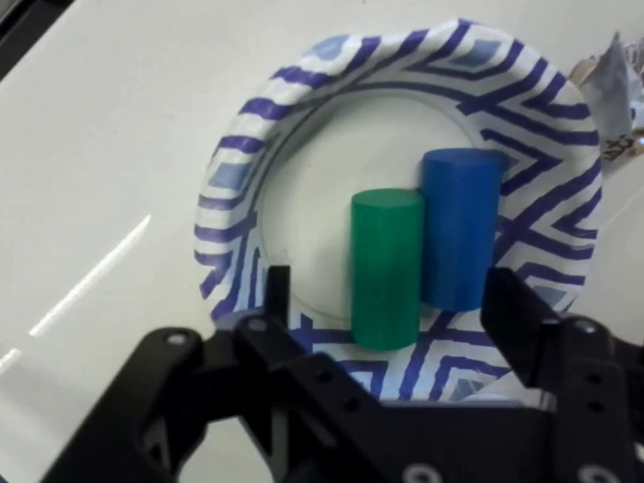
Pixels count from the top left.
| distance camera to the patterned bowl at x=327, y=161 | 19.4 cm |
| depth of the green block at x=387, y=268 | 19.4 cm |
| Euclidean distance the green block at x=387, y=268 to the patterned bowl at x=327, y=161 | 4.8 cm |
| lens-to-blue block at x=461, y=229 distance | 19.3 cm |
